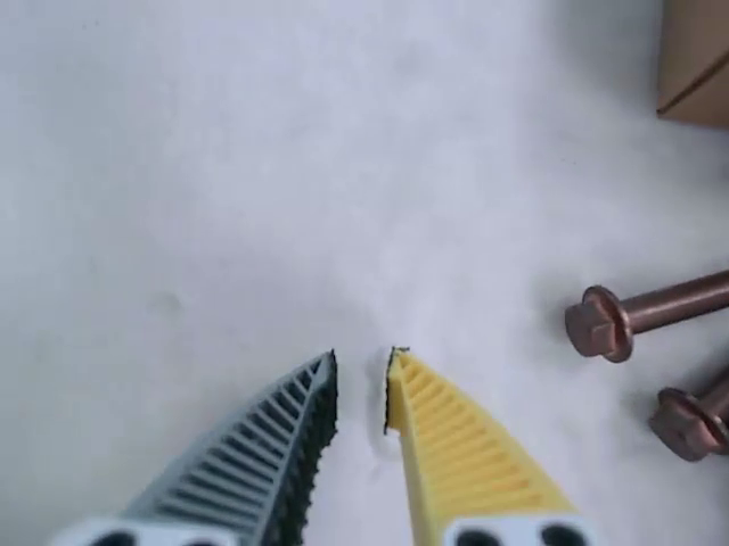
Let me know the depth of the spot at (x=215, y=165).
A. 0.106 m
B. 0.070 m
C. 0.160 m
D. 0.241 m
C
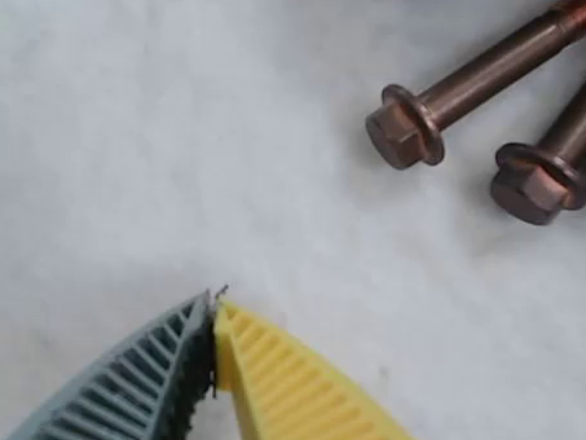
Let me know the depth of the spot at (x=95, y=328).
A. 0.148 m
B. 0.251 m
A
